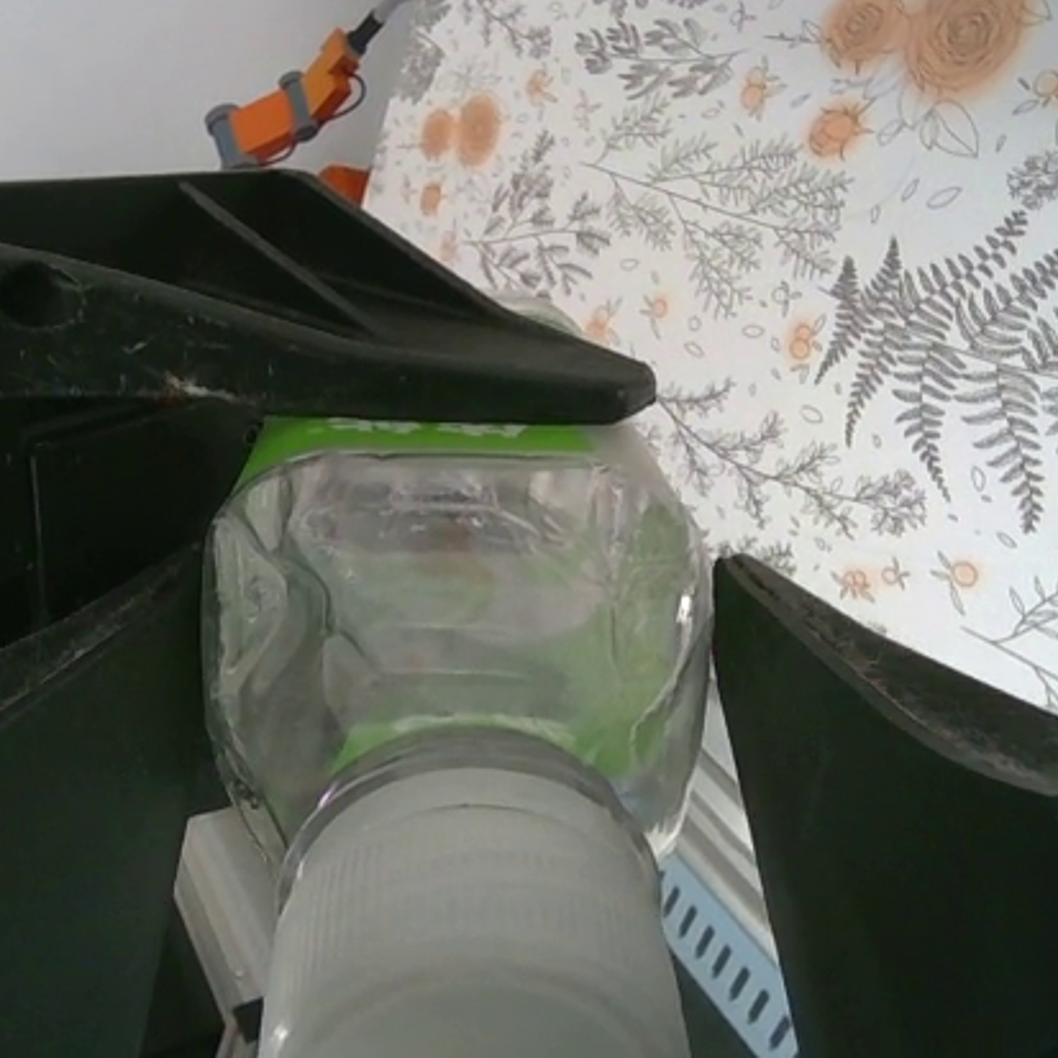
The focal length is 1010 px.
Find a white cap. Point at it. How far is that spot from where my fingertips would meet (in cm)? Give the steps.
Where the fingertips would meet: at (464, 569), depth ≈ 14.9 cm
White cap: at (475, 910), depth ≈ 6.6 cm
Forward = object depth − fingertip depth = 6.6 − 14.9 = -8.3 cm
Right of the fingertips ≈ 0.2 cm
Down from the fingertips ≈ 1.2 cm
Straight-line distance = √(forward² + right² + down²) = √((-8.3)² + 0.2² + 1.2²) = 8.4 cm
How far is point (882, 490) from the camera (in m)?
0.372
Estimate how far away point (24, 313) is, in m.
0.121
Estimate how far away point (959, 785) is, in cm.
7.3
